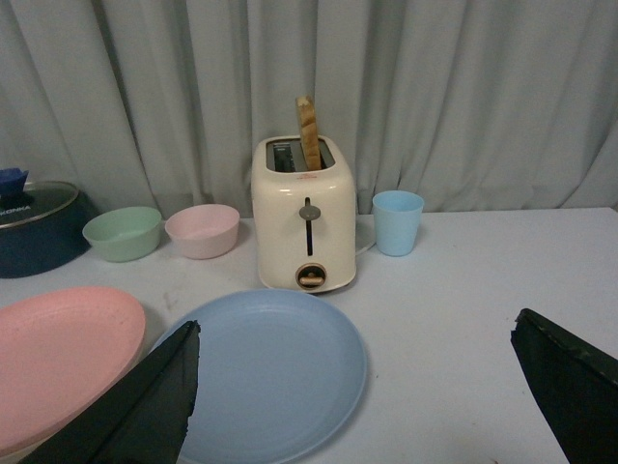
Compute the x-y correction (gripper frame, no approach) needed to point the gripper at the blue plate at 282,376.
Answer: left 3.7 cm / down 25.6 cm
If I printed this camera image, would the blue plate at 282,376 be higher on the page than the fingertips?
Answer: no
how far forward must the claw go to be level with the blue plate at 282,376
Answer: approximately 19.7 cm
